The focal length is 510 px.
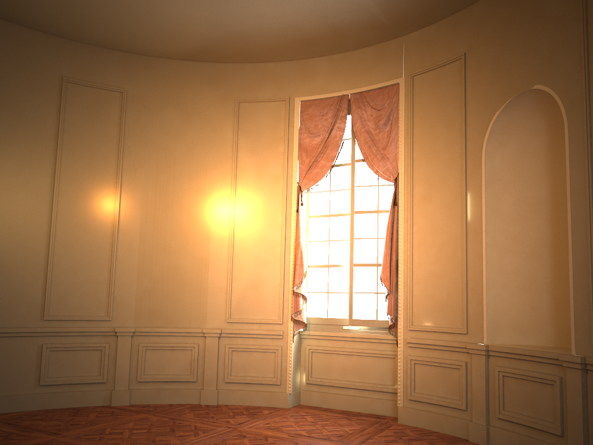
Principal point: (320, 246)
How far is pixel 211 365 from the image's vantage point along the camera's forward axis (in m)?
6.13

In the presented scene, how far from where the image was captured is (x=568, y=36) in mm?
4126

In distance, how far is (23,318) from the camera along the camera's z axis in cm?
561

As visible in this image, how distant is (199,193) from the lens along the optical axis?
6398 millimetres

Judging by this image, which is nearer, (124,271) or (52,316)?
(52,316)

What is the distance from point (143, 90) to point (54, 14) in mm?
1213

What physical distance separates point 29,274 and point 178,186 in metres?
1.92

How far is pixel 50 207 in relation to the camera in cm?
584

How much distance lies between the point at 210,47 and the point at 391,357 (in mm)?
4240

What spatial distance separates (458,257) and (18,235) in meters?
4.71

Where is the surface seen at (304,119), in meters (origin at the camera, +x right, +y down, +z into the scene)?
(-0.20, -1.57, 6.33)

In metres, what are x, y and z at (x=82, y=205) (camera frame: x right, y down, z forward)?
(-2.78, -0.48, 6.01)

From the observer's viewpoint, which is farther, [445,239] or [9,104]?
[9,104]

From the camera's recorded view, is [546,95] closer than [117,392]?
Yes

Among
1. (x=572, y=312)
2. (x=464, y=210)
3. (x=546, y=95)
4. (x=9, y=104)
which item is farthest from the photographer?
(x=9, y=104)

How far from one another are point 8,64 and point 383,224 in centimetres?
454

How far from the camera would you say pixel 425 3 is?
5.19 m

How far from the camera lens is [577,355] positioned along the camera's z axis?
152 inches

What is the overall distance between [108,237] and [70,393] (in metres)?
1.81

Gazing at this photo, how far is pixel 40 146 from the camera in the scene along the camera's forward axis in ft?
19.1

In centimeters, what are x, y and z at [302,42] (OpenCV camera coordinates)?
(-21, -239, 602)

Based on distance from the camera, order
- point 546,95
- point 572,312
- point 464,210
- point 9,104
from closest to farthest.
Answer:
point 572,312 < point 546,95 < point 464,210 < point 9,104

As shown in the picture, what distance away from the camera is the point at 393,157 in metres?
5.77
